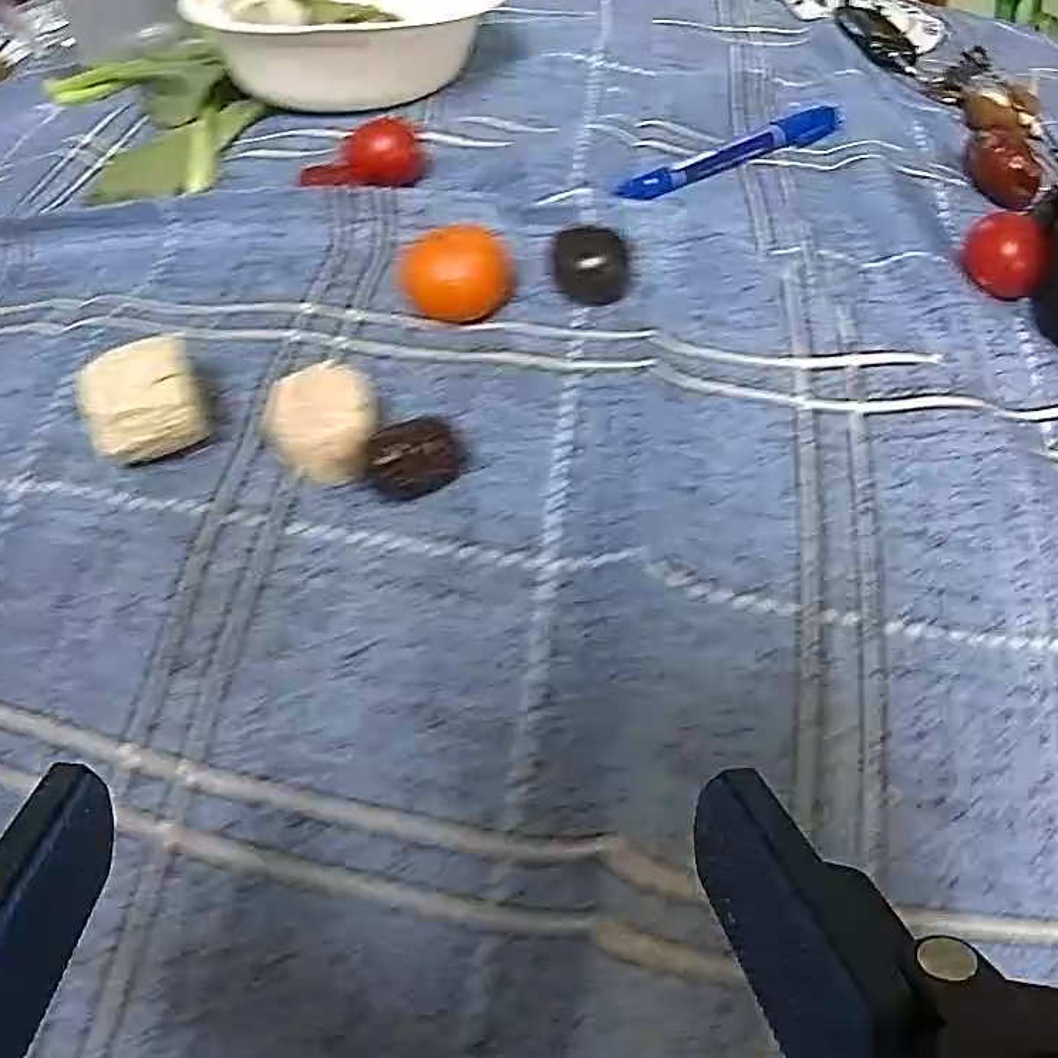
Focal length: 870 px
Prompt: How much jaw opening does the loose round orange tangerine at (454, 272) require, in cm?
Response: 3.6 cm.

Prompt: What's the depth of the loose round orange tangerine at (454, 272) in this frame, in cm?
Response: 25.4 cm.

